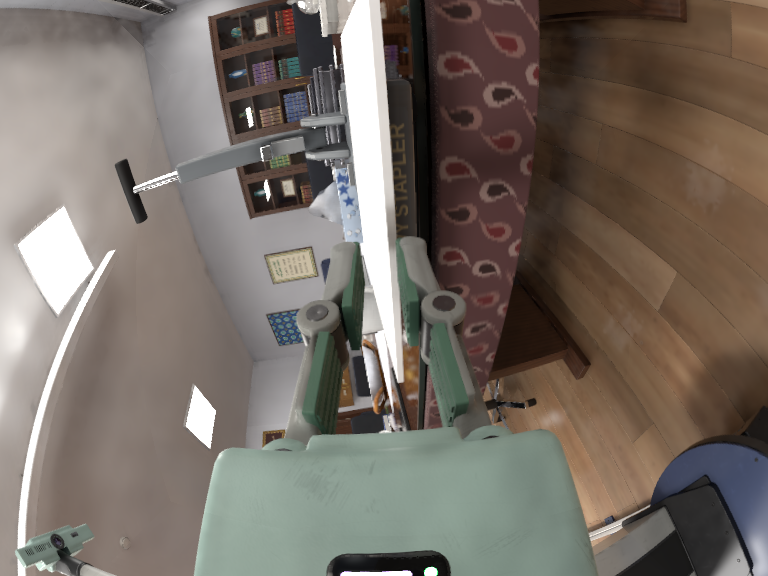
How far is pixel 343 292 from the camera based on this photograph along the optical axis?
0.112 meters

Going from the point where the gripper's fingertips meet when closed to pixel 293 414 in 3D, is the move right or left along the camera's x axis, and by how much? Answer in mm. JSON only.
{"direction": "left", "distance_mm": 24}

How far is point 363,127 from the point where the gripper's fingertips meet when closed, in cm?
11.1

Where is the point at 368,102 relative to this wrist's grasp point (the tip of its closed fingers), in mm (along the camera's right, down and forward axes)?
(-7, -93, 8)

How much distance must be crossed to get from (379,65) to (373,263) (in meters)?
0.188

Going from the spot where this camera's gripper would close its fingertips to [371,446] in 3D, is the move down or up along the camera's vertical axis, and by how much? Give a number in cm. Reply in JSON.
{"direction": "down", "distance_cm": 3.5}

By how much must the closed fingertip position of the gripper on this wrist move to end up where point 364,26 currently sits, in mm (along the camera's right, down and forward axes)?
(-8, -119, -24)

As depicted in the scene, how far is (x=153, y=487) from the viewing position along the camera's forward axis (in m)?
1.931

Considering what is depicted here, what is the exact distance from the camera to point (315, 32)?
130.3cm

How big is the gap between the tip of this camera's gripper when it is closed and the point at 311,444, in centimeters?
8.6

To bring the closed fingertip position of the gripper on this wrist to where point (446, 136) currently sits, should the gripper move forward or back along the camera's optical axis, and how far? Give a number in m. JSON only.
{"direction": "forward", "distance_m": 0.047}

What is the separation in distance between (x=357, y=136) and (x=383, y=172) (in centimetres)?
11.5

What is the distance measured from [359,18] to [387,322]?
0.681ft

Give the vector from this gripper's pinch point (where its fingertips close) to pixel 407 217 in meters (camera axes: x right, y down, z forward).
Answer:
(0.017, -0.043, 0.066)

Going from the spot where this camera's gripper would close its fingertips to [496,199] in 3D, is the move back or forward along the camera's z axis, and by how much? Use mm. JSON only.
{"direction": "forward", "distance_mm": 81}

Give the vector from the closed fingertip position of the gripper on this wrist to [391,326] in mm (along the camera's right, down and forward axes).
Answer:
(7, 30, 84)

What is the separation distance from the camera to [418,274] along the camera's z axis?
116mm

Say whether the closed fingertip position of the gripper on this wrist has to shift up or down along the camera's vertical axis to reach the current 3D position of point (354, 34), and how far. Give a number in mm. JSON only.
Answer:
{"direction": "up", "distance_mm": 149}

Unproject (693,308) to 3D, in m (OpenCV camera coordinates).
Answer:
(0.789, 0.052, 0.528)

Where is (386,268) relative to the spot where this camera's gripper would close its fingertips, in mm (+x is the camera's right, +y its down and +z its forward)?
(3, -9, 56)
